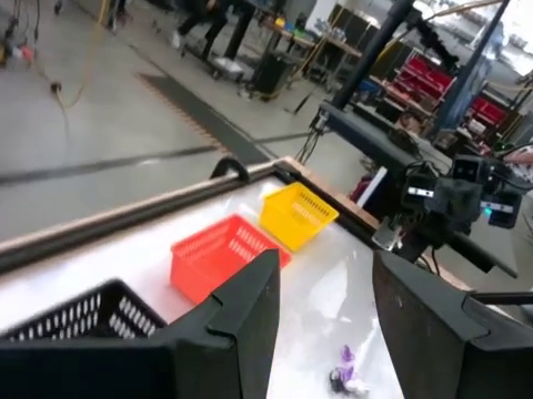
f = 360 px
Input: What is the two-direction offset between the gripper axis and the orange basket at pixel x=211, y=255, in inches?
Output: 5.3 left / 7.8 down
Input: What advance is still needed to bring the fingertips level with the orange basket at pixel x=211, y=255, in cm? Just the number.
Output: 37.5
